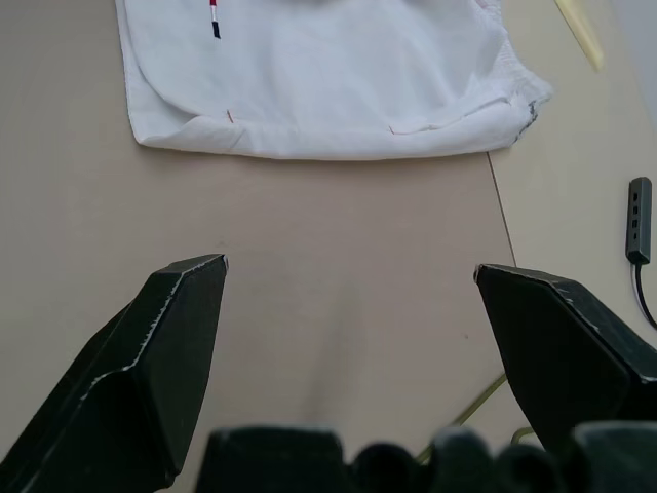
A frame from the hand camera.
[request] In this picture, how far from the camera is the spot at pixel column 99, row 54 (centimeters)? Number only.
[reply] 19.4
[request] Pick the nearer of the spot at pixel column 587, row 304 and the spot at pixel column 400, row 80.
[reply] spot at pixel column 587, row 304
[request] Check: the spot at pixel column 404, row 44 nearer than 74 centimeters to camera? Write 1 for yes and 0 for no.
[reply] 1
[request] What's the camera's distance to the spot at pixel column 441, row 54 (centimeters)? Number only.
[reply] 34.1
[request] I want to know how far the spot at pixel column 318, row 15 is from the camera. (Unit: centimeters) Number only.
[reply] 27.5
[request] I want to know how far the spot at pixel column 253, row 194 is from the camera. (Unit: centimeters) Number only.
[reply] 21.9
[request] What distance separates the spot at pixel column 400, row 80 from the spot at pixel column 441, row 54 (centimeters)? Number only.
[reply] 6.7
